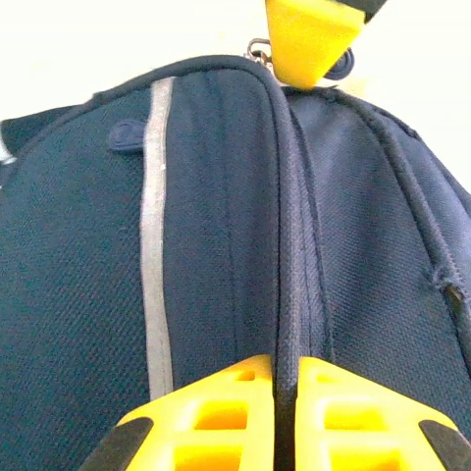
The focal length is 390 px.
<question>How far is the backpack at (x=210, y=226) displaced sideways from the gripper fingers? In mm, please. Count right as positive.</question>
<answer>-23</answer>
<question>Would the backpack at (x=210, y=226) remain out ahead of the end effector after it moves 80mm forward? Yes or no?</question>
<answer>No.</answer>
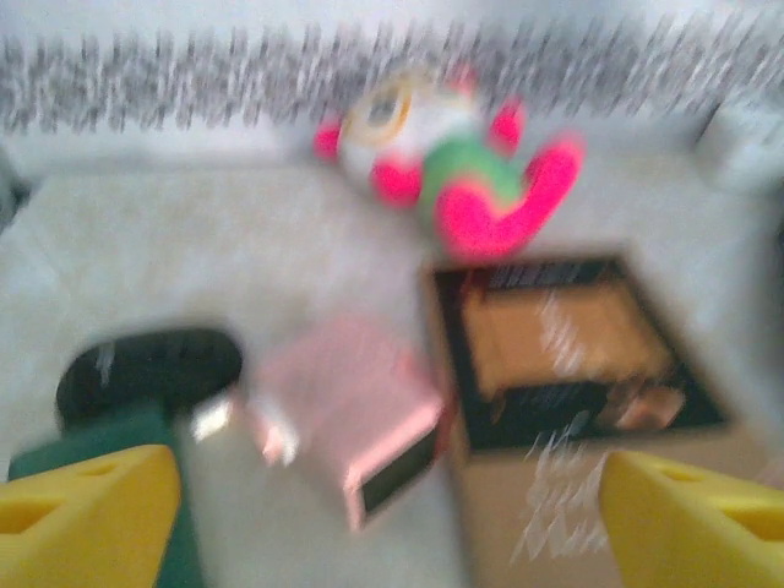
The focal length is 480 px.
<question>How far is the brown box at (x=570, y=349) displaced sideways from the gripper fingers? In mm, please. Positive means right.</question>
<answer>104</answer>
<question>Would the brown box at (x=570, y=349) remain out ahead of the end effector after it moves 290mm forward? Yes or no?</question>
<answer>No.</answer>
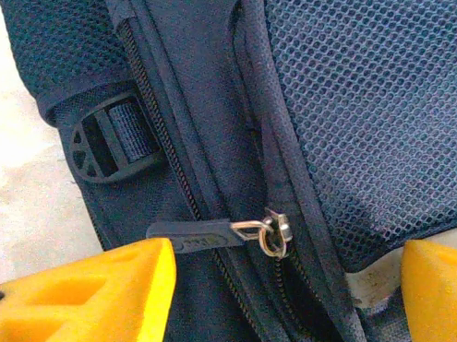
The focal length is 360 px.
<question>How far is the black buckle at (x=110, y=144) displaced sideways from the gripper fingers? In mm, please. Positive means right.</question>
<answer>-69</answer>
<question>Would the black buckle at (x=110, y=144) remain out ahead of the end effector after it moves 100mm forward? Yes or no?</question>
<answer>No.</answer>
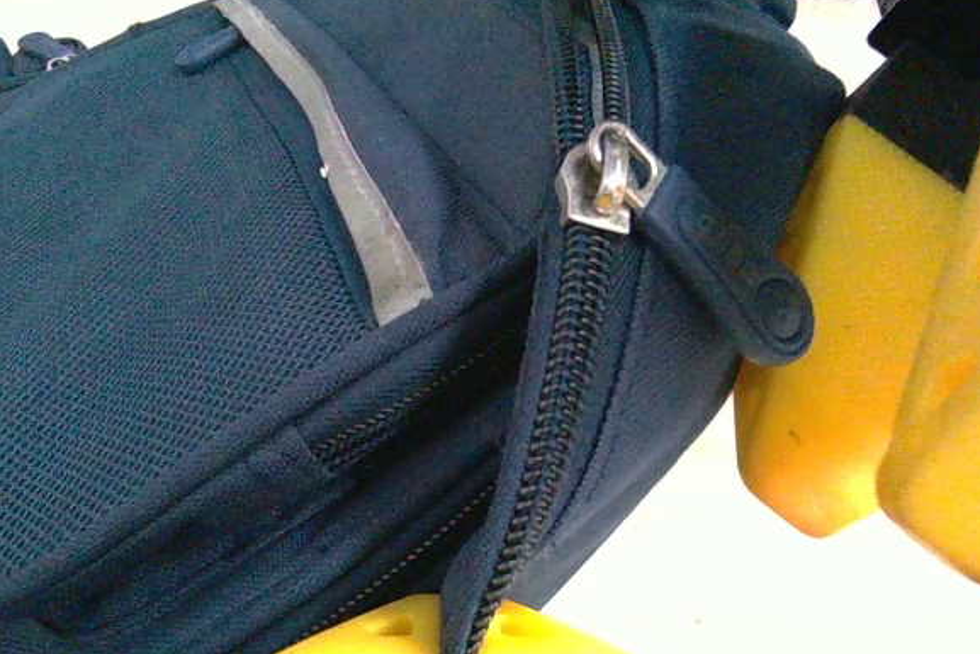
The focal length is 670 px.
<question>How far is the zipper at (x=554, y=403) displaced sideways from the gripper fingers? In mm, please. Positive means right.</question>
<answer>13</answer>
